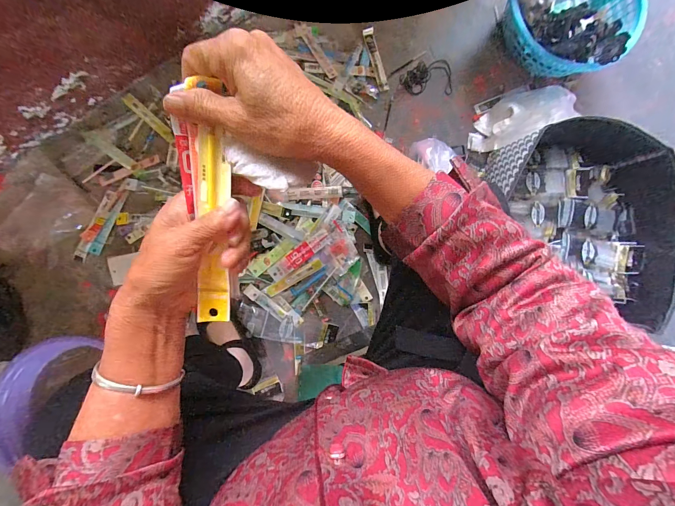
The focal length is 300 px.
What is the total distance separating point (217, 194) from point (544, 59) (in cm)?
88.5

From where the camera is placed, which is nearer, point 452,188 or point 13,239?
point 452,188

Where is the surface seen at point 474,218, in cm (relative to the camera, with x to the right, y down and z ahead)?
(9.8, -2.5, 21.2)

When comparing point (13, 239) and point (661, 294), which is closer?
point (661, 294)

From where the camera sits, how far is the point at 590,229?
0.683 metres

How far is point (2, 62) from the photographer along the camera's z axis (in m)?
0.558

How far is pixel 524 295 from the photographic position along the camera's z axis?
0.206 metres

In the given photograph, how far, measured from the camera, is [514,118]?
0.721 m

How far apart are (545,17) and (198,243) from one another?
893mm

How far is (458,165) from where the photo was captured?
218 millimetres

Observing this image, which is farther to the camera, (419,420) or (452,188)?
(452,188)

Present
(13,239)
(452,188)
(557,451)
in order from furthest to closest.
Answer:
(13,239) > (452,188) > (557,451)

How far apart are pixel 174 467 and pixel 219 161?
0.250 meters

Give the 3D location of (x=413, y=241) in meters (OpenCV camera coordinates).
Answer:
(0.058, -0.009, 0.226)

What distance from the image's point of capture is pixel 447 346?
1.007ft

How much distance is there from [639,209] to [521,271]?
28.07 inches

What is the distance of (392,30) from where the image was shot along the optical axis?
2.503 ft

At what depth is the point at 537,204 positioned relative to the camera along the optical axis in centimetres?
67.1

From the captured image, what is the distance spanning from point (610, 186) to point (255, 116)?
0.870 meters

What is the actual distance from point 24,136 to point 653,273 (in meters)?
1.428

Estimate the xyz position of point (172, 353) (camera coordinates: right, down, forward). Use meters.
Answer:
(-0.136, 0.083, 0.244)

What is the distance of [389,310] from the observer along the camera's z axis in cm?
36.4

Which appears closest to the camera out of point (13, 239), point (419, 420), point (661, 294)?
point (419, 420)
